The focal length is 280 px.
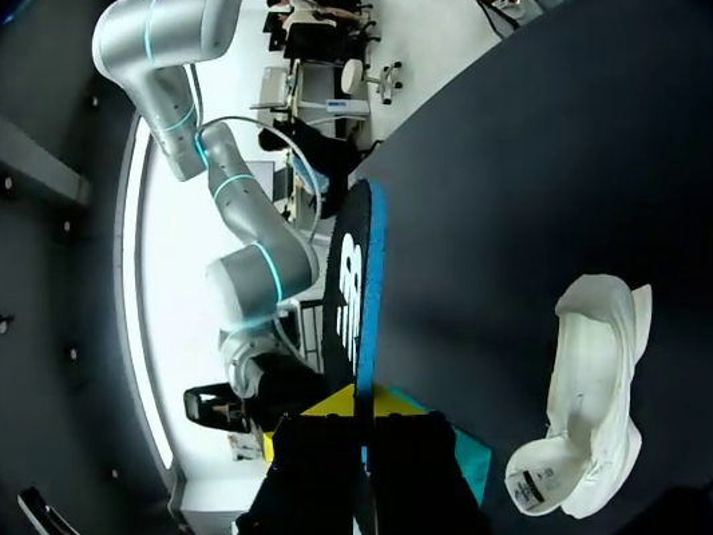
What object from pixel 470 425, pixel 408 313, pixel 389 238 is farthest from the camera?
pixel 389 238

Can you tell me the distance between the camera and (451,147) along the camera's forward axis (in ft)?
1.489

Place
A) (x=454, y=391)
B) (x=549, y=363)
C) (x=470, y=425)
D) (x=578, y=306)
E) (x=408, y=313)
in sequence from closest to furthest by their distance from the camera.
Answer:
(x=578, y=306), (x=549, y=363), (x=470, y=425), (x=454, y=391), (x=408, y=313)

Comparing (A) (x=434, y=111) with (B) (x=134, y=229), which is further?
(B) (x=134, y=229)

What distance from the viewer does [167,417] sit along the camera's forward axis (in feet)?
8.066

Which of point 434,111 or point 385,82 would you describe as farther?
point 385,82

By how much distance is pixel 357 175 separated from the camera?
89.7 cm

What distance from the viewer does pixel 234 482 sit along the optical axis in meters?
2.558

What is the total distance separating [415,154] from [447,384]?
1.568 ft

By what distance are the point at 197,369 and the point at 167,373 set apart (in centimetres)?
39.5

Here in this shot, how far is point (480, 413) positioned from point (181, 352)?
3143mm

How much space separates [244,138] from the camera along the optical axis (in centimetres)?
289.2

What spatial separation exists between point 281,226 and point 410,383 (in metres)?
0.464

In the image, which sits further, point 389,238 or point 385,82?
point 385,82

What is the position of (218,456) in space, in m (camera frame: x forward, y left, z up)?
(2.610, 1.734, -2.306)

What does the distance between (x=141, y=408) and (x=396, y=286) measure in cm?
302.5

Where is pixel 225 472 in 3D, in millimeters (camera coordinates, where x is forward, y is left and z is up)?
(2610, 1707, -2582)

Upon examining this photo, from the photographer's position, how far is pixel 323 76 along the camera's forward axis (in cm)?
321.9

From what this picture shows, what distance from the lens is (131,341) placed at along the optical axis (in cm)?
211.7

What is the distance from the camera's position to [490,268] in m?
0.392

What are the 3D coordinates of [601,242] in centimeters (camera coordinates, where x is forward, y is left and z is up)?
(21.9, -26.2, 3.0)

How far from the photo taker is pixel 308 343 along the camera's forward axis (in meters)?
3.035

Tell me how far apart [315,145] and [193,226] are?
5.594ft
